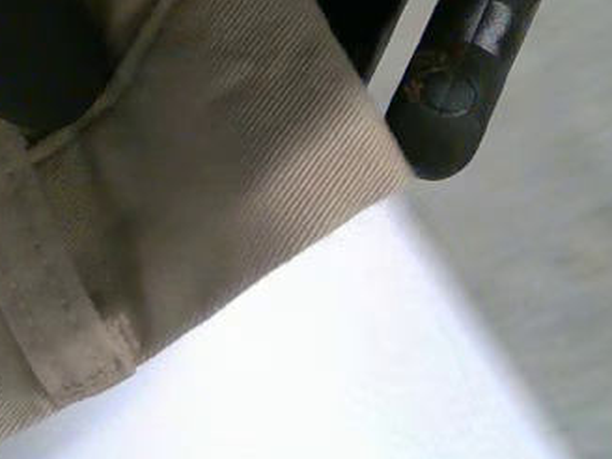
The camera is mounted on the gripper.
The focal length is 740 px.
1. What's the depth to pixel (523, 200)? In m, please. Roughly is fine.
0.69 meters.
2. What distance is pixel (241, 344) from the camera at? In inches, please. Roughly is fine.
17 inches.
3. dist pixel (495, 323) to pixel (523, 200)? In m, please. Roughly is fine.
0.12 meters.
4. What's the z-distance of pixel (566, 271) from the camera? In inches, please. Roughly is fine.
27 inches.
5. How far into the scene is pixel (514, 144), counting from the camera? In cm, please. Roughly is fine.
68 centimeters.
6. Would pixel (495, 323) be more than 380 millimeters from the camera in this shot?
Yes.
